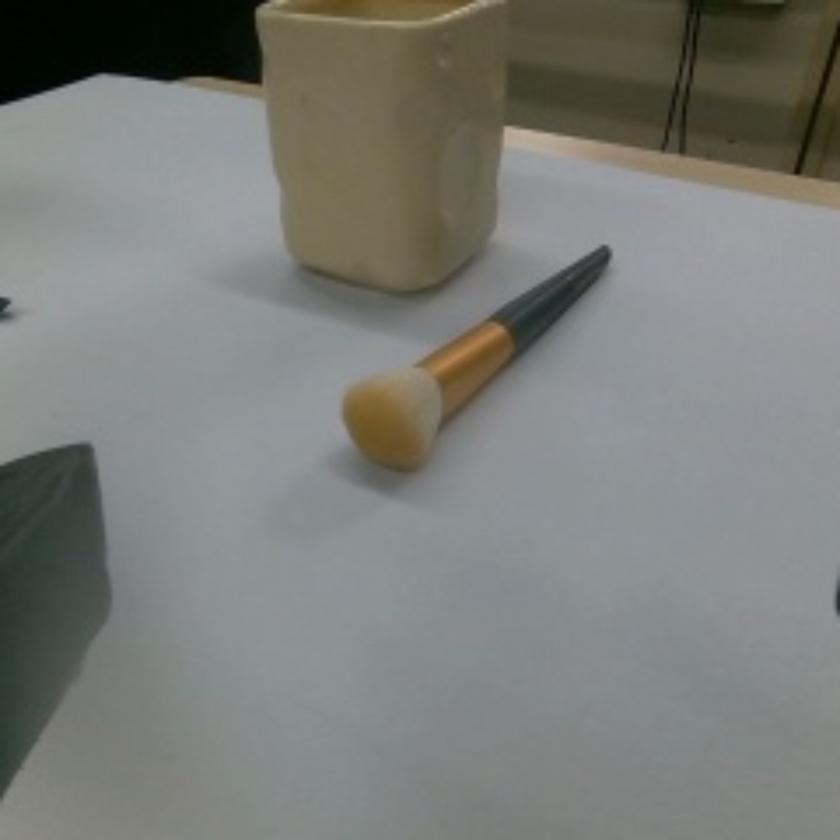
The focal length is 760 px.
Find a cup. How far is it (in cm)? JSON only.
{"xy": [390, 141], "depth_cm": 28.0}
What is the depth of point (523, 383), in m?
0.275
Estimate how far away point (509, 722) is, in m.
0.171
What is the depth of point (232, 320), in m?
0.315
